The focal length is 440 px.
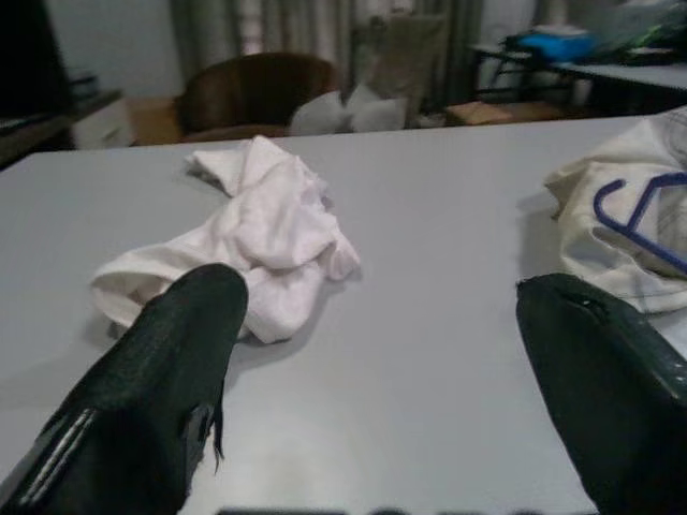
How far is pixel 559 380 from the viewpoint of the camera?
0.083 m

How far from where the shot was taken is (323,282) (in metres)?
0.358

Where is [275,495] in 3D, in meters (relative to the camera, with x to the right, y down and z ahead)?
(-0.033, 0.108, 0.204)

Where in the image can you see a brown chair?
[253, 90]

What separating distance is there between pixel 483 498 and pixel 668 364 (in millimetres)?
166

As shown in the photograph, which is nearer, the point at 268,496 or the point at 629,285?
the point at 268,496

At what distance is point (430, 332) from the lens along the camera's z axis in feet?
0.990

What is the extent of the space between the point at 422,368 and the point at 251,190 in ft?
0.798

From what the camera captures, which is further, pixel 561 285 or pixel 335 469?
pixel 335 469

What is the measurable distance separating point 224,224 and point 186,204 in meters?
0.166

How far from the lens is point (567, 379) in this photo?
8.1 centimetres

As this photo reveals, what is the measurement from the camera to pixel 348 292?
347 mm

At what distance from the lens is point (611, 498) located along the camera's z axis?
71mm

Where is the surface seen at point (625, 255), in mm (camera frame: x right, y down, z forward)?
(199, -6, 309)

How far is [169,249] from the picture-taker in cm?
27.8

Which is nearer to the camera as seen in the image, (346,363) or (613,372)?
(613,372)

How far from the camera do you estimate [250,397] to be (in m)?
0.255

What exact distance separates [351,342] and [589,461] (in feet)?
0.732
